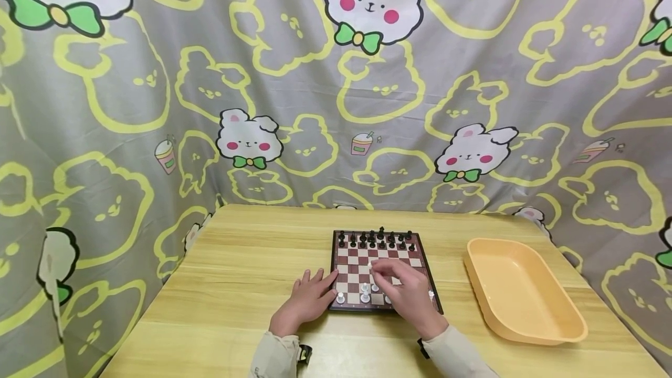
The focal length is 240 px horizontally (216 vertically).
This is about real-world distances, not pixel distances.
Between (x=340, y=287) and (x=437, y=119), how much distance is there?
19.75 inches

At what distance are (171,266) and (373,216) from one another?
1.863 ft

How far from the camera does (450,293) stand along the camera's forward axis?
55.1cm

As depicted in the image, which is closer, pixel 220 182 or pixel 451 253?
pixel 451 253

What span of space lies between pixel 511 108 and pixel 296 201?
641 mm

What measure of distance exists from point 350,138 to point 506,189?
487 millimetres

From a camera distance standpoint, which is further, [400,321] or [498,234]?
[498,234]

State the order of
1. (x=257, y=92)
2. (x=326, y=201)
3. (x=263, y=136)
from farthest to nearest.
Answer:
(x=326, y=201)
(x=263, y=136)
(x=257, y=92)

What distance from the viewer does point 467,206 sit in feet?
2.506

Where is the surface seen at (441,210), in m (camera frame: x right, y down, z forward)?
(0.340, 0.073, 0.788)

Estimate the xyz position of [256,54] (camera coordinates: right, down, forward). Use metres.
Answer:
(-0.164, -0.311, 0.505)

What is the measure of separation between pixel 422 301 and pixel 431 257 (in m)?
0.261

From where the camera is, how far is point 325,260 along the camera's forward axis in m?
0.627

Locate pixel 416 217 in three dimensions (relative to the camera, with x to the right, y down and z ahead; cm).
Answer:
(25.9, 9.7, 78.3)

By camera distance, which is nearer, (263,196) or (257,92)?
(257,92)

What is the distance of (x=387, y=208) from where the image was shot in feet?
2.611

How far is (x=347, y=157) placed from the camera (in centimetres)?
68.6

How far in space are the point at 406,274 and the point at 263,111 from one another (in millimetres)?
511

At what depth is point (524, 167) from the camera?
0.672 metres

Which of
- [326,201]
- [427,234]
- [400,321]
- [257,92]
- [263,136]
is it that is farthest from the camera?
[326,201]

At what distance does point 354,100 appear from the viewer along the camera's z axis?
0.571 m

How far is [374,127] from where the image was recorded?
0.626m

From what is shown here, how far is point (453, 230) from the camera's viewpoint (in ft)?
2.407
